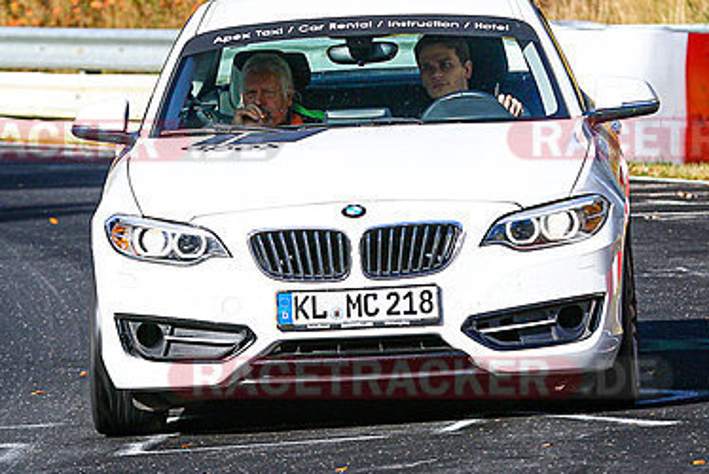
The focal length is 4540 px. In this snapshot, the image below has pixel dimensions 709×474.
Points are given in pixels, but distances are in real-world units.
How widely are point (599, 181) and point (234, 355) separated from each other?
61.5 inches

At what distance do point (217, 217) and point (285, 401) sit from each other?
5.22 feet

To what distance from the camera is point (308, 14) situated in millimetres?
18823

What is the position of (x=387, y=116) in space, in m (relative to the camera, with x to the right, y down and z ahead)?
(0.13, -0.47, 17.76)

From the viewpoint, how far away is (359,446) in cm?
1575

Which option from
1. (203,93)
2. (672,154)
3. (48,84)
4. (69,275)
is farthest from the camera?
(48,84)

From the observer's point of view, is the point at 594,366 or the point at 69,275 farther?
the point at 69,275

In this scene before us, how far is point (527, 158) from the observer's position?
53.5 feet

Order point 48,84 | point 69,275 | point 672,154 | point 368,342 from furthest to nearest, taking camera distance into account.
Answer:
point 48,84 → point 672,154 → point 69,275 → point 368,342

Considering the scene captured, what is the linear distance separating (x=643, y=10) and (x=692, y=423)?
41424 millimetres

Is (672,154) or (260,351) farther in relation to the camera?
(672,154)

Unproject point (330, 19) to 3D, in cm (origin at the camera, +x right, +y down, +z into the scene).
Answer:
(-10, -89, 1863)

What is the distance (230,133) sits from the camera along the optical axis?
17613 millimetres

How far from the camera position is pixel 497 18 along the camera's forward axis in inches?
738

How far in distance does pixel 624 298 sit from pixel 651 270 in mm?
9128

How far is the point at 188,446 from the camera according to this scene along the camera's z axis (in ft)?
53.3

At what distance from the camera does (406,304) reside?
15.4 m

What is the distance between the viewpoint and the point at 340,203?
15580mm

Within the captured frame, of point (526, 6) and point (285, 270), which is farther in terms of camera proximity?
point (526, 6)

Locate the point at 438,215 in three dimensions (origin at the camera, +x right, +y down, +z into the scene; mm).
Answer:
(289, -75, 15537)

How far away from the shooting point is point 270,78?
1811 cm

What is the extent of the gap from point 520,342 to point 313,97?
3984 mm

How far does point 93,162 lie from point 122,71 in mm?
7978
